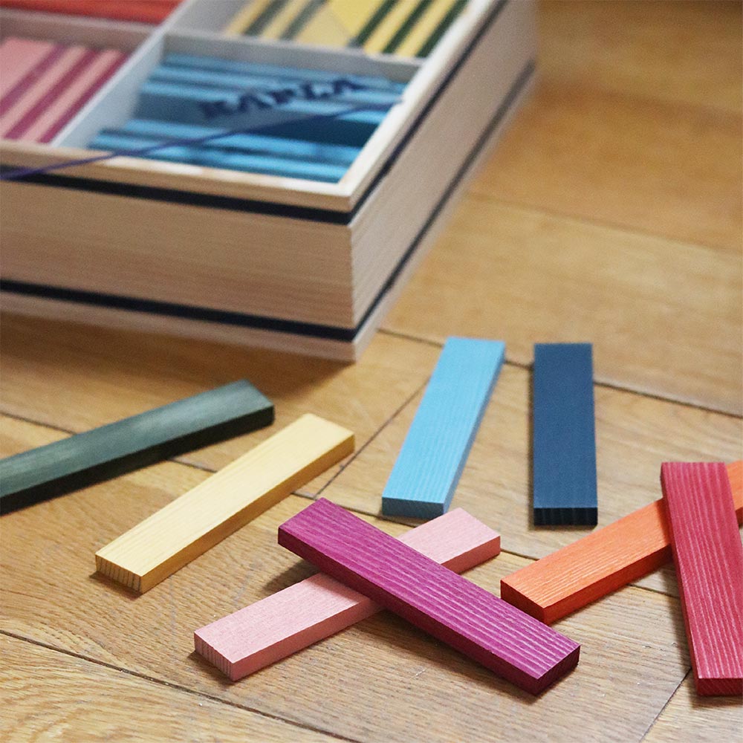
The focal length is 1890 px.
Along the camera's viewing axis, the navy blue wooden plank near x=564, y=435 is 29.3 in out.
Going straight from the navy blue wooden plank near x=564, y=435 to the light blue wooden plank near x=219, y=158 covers 7.5 in.
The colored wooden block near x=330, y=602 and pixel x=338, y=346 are 6.5 in apart.
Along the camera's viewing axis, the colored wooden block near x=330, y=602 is 26.2 in out.
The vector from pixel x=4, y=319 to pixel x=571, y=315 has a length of 9.9 in.
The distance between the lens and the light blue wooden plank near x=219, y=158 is 31.5 in.
